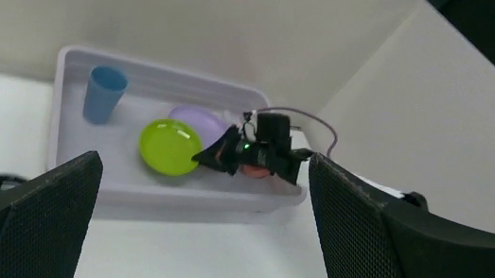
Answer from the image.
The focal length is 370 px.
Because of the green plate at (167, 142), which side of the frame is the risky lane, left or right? Left
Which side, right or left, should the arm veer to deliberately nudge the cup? Left
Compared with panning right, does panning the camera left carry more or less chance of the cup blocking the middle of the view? More
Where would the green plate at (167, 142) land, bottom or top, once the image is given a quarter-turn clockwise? Top
